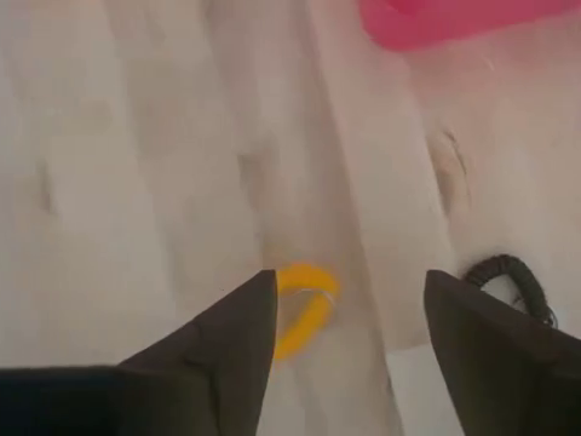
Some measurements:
The camera sees the orange coil at (301, 308) at a depth of 0.19 m.
From where the picture was taken, the black coil at (515, 285) is about 0.18 m away.
Pixel (314, 269) appears at a camera distance of 0.19 m.
From where the picture was taken, pixel (23, 75) is about 0.20 m away.
